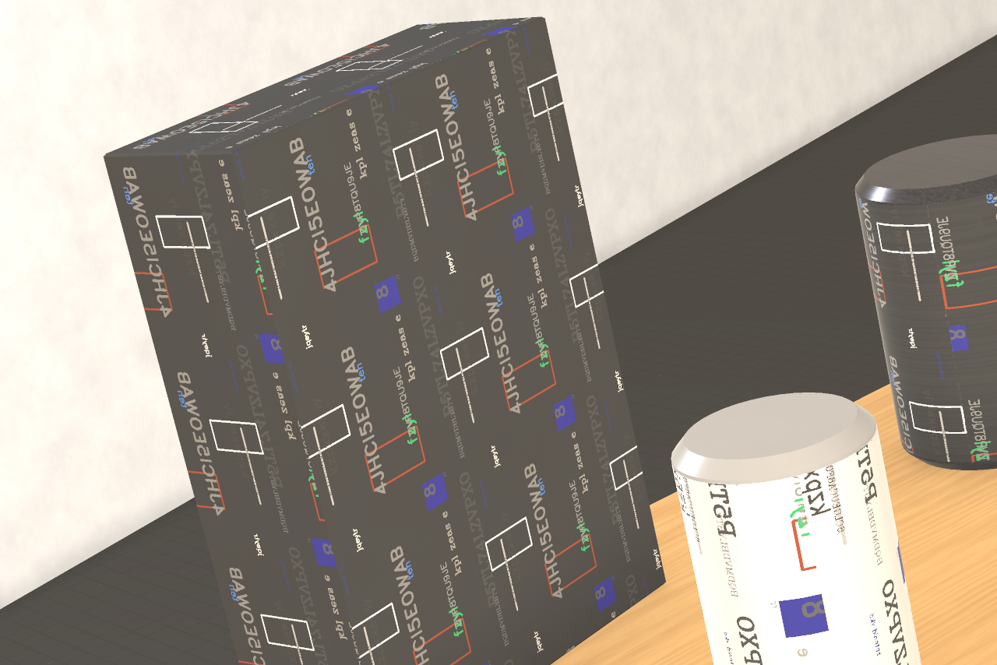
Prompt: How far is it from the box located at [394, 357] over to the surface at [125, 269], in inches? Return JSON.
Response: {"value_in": 113.5}

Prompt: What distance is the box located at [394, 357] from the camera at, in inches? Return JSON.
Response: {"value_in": 32.5}

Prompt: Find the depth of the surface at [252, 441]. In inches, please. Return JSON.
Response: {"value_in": 32.0}

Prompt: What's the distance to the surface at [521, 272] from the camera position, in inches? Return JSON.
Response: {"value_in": 34.2}

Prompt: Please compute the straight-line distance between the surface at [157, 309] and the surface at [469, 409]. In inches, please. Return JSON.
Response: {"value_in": 4.2}

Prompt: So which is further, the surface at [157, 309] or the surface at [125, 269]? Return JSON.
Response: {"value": "surface at [125, 269]"}

